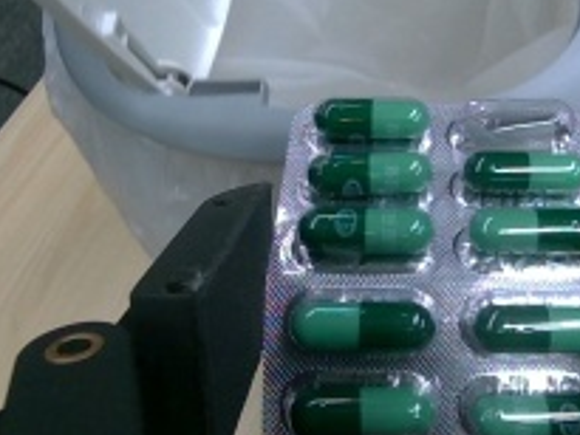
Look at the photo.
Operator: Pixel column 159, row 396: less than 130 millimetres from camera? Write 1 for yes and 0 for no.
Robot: 1
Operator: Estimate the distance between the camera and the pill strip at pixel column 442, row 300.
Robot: Approx. 83 millimetres
